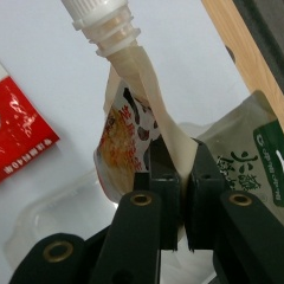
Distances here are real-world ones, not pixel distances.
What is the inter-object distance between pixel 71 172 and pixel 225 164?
17.6 centimetres

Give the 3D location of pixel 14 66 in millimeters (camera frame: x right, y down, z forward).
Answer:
(-150, -89, 309)

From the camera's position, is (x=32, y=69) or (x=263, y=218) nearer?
(x=263, y=218)

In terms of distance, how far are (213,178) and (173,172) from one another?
0.53 inches

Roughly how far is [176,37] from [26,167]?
0.278 m

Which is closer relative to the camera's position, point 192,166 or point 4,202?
point 192,166

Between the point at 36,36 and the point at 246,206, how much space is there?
337 mm

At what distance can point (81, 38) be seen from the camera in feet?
1.119

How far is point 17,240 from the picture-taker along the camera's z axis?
276mm

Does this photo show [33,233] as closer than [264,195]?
No

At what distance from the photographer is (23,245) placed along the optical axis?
27.7 centimetres

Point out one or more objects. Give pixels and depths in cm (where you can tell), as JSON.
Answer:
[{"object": "green label", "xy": [264, 162], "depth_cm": 23.7}, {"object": "white screw cap", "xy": [96, 18]}]

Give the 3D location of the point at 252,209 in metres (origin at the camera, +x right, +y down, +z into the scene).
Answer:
(0.029, 0.017, 0.066)

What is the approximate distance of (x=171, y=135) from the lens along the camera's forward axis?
0.087m

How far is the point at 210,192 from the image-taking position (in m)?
0.076

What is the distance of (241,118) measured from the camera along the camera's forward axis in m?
0.249

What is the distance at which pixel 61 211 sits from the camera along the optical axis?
0.295 m

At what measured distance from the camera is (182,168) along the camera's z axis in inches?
3.37
